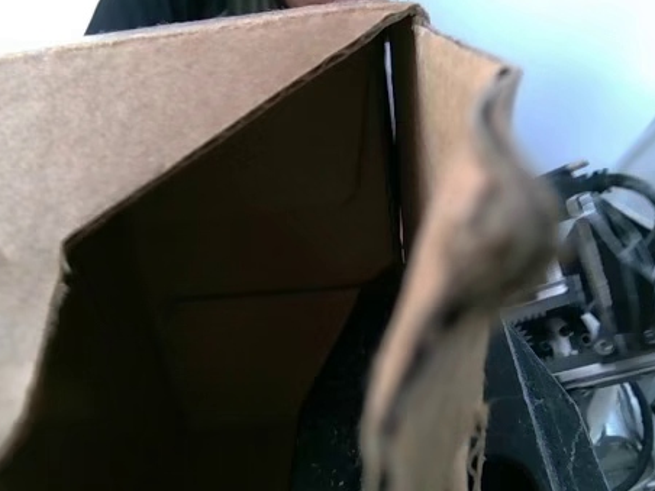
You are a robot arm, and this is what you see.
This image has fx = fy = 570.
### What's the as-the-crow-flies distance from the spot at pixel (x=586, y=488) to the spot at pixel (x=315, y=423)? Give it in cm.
3.0 cm

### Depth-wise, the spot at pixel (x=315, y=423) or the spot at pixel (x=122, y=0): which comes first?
the spot at pixel (x=315, y=423)

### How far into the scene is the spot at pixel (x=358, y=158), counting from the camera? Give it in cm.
10.4 cm

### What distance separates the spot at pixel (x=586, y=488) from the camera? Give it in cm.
5.9 cm

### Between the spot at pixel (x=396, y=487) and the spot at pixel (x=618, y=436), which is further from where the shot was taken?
the spot at pixel (x=618, y=436)

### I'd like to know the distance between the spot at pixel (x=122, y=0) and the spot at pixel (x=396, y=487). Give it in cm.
101.5 cm

